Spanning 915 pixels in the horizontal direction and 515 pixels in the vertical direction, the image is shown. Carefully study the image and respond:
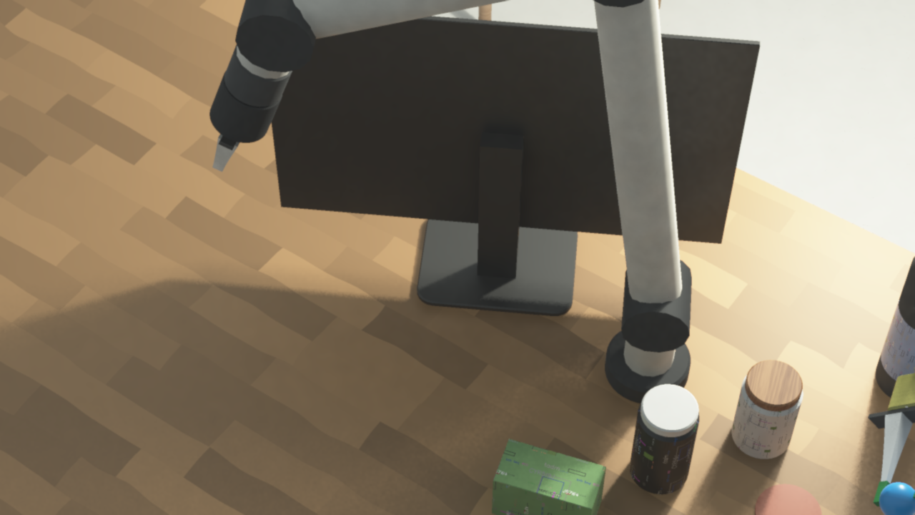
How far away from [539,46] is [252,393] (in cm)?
61.7

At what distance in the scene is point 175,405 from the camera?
7.632 ft

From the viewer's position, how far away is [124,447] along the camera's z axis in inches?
89.93

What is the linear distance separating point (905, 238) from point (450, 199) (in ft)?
4.414

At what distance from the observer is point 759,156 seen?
3521 millimetres

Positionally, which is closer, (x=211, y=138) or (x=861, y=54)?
(x=211, y=138)

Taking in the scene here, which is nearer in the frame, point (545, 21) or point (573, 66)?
point (573, 66)

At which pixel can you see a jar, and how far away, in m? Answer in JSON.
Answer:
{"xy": [664, 439], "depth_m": 2.140}

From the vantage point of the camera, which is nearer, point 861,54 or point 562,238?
point 562,238

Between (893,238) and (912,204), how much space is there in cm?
10.3

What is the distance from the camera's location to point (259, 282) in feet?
8.060

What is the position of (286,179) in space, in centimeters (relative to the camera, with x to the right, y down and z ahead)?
(-23.5, -10.6, 237.7)

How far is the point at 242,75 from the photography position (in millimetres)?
1971

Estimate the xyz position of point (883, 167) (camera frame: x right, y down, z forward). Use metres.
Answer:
(0.860, -0.183, 3.504)

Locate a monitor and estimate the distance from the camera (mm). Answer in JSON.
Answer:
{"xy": [500, 146], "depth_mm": 2243}

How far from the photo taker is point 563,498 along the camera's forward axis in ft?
7.035

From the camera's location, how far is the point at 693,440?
2.167m

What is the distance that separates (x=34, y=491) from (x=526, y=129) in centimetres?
79.0

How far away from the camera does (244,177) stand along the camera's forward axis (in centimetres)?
258.1
